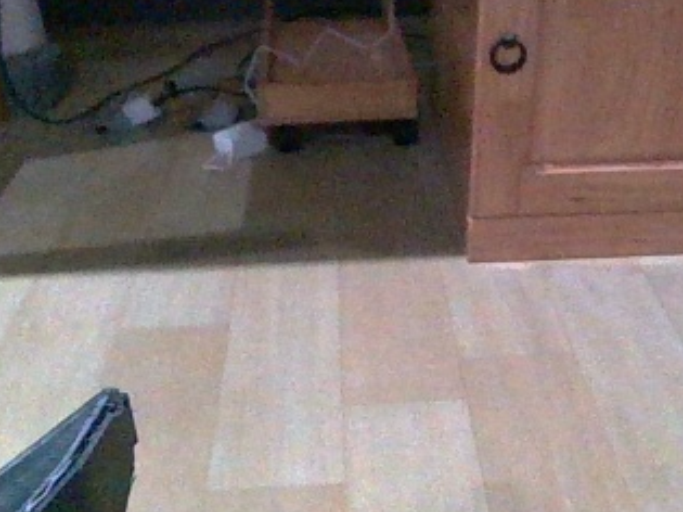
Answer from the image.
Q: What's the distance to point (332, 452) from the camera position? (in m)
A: ~0.840 meters
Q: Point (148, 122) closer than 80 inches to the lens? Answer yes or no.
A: yes
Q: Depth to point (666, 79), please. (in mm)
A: ~1001 millimeters
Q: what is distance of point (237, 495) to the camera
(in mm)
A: ~802 millimeters
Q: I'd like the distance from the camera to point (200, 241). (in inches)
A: ~45.7 inches
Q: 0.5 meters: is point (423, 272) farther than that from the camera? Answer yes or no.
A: yes
